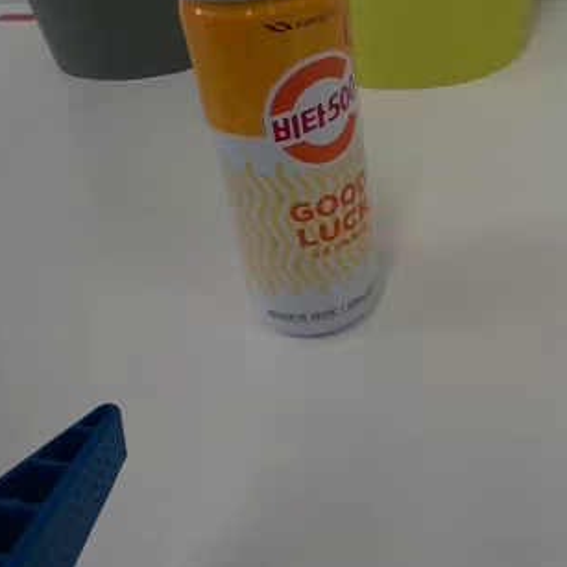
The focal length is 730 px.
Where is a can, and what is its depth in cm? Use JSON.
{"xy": [272, 52], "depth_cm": 20.8}
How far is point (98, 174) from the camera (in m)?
0.396
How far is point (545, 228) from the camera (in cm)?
32.0
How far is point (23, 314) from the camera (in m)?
0.300
